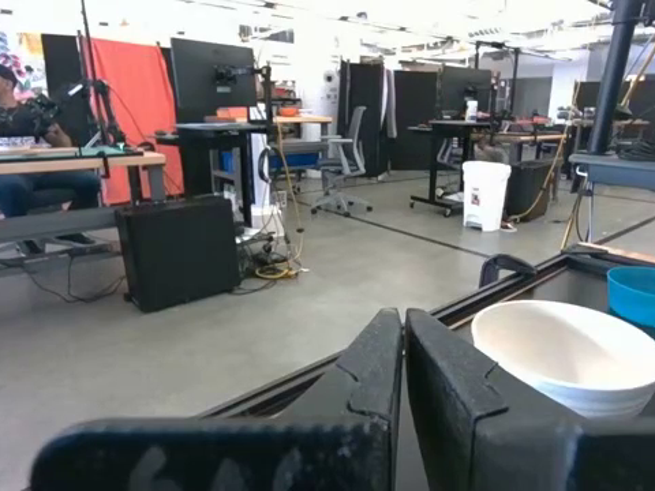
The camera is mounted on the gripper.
tip-to-white bowl at (577, 356) offset (mm; positive means right and up and forward): (188, -176, 253)
